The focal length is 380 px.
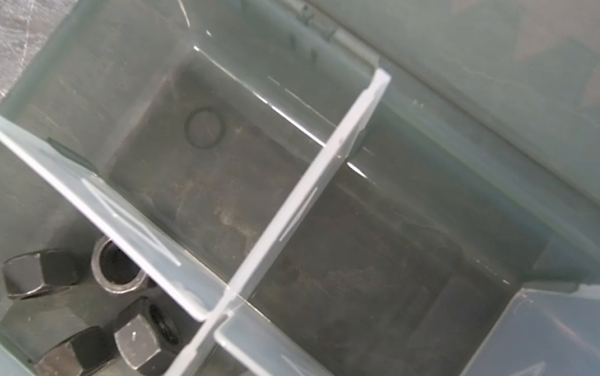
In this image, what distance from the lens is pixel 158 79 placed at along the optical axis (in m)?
0.141

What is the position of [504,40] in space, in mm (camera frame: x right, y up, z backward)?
(74, 49, -151)

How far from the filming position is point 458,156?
0.316ft

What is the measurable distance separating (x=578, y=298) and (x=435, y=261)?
0.040 m

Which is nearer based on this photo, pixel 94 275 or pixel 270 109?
pixel 94 275

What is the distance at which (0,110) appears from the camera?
0.089m

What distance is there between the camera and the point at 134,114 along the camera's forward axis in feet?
0.450

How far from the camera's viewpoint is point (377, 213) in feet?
0.445

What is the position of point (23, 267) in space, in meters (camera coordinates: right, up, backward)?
(-0.086, -0.023, -0.108)

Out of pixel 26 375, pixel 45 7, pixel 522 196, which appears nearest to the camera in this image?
pixel 522 196

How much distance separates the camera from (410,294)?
5.15 inches

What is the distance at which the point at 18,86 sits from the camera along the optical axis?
0.301ft

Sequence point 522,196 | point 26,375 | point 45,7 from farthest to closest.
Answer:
1. point 45,7
2. point 26,375
3. point 522,196

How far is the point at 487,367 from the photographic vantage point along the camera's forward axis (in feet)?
0.380

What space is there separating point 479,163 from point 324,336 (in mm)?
71

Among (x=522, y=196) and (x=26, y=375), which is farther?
(x=26, y=375)

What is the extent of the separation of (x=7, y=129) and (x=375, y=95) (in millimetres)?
85

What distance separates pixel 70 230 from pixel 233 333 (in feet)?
0.293

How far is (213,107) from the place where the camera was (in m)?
0.142

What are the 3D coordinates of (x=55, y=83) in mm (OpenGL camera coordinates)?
(-66, 26, -100)

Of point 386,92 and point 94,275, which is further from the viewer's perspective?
point 94,275

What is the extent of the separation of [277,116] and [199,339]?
0.283 feet

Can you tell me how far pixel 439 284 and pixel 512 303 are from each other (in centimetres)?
2.3
